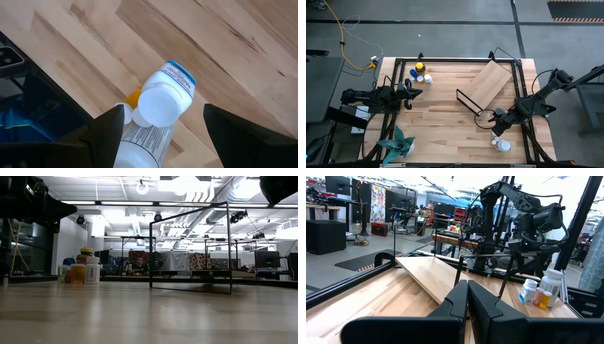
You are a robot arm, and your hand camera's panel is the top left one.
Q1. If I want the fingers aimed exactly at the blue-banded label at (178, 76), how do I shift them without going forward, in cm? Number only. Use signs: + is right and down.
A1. 1.3, -1.4

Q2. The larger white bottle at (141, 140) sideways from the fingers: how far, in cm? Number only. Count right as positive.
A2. -2.1

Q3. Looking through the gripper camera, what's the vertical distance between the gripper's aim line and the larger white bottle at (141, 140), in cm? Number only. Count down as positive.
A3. 5.6

